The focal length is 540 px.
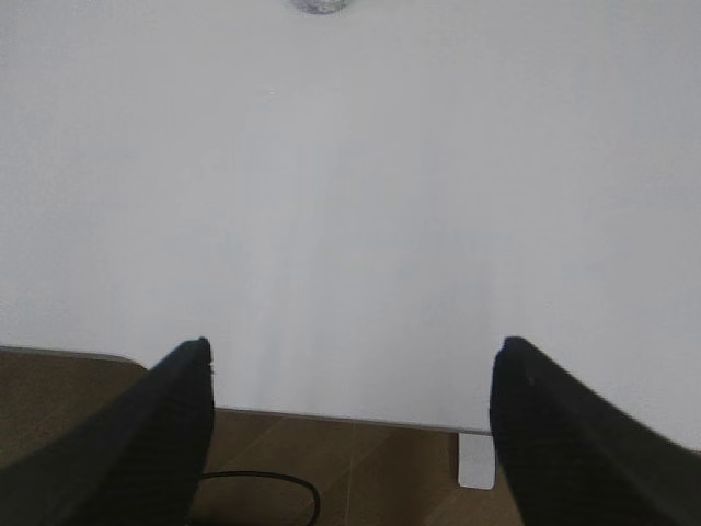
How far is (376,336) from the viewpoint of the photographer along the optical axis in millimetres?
335

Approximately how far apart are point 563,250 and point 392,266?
0.11 m

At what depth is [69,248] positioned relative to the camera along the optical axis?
1.194ft

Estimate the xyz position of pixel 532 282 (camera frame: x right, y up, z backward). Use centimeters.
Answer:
(11.6, -2.5, -34.8)

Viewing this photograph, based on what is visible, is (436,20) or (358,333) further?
(436,20)

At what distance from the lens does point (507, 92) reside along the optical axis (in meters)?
0.42

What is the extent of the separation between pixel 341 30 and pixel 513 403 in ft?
1.33

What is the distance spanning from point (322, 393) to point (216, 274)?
0.346 ft

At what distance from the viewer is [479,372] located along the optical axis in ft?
1.06

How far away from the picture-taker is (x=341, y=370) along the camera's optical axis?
0.33 meters

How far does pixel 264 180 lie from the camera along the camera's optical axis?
1.266 feet

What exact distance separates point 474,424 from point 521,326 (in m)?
0.07

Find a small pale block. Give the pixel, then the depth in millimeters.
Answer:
(478, 461), 1094 millimeters

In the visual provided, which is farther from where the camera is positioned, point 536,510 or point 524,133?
point 524,133

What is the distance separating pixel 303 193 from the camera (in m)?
0.38

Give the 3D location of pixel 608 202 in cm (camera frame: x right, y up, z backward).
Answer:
(17.5, 2.8, -37.2)

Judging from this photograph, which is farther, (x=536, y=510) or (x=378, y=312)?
(x=378, y=312)

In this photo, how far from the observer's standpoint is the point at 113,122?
40.8cm
